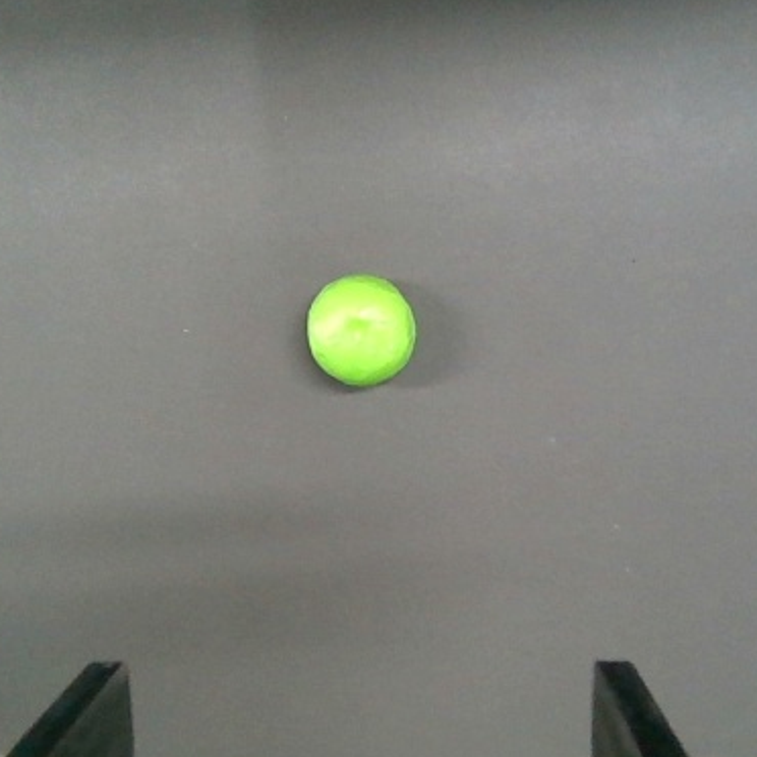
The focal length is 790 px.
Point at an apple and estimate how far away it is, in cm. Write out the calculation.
Pixel: (361, 328)
Edge pixels: (361, 275), (361, 387)
Apparent size = 387 - 275 = 112 px
Actual size ≈ 7.7 cm
Depth = focal length * actual size / apparent size = 790 * 7.7 / 112 = 54.3 cm
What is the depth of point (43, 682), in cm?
66.7
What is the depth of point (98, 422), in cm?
62.0
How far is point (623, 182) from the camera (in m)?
0.57
